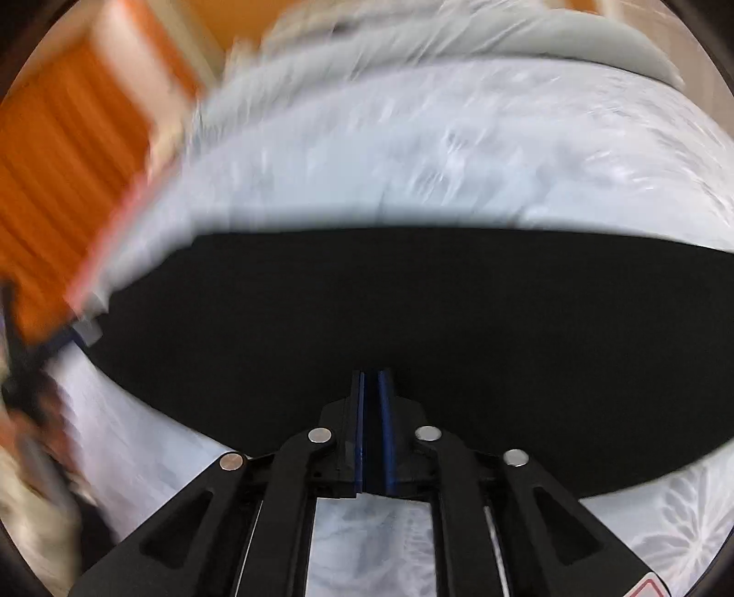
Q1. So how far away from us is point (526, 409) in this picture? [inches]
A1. 4.4 in

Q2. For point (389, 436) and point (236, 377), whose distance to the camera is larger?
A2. point (236, 377)

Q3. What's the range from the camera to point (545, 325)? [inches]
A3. 5.1 in

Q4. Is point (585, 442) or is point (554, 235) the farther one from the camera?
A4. point (554, 235)

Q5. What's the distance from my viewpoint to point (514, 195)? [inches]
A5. 7.1 in

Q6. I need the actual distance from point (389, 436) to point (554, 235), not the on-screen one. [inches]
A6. 6.3 in

